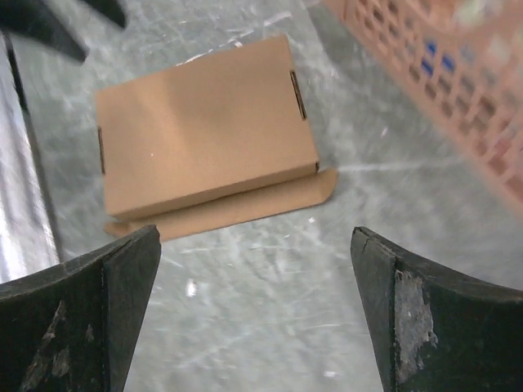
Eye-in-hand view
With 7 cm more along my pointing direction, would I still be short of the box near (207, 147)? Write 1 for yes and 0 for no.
1
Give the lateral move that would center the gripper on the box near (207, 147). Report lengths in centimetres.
Left by 5.1 cm
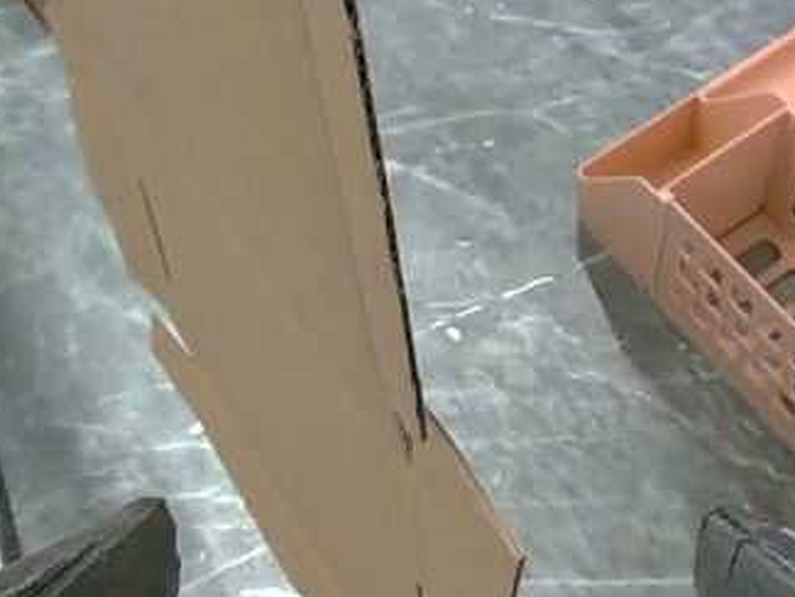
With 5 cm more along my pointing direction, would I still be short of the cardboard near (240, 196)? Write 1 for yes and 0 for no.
1
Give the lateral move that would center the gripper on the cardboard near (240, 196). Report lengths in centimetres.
Left by 4.8 cm
